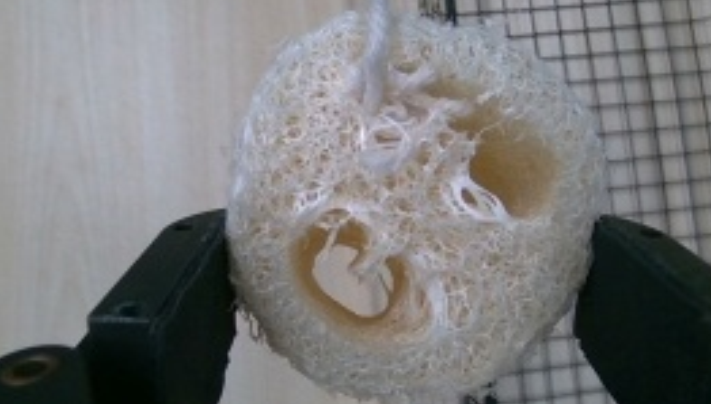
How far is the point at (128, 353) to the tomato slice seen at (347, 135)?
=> I don't see a tomato slice.
